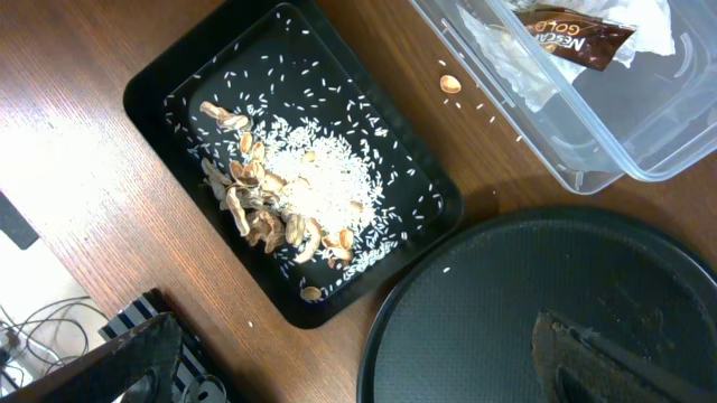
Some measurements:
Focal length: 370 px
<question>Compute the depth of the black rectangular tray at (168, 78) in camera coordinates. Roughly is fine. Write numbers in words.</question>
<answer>Three hundred thirty-six millimetres</answer>
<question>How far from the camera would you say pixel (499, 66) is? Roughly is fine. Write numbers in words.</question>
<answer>Three hundred twenty-seven millimetres</answer>
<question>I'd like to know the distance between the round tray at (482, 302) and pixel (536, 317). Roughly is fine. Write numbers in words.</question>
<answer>Fifty-four millimetres</answer>
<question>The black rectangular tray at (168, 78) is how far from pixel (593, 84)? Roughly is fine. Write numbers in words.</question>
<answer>Three hundred ninety-six millimetres</answer>
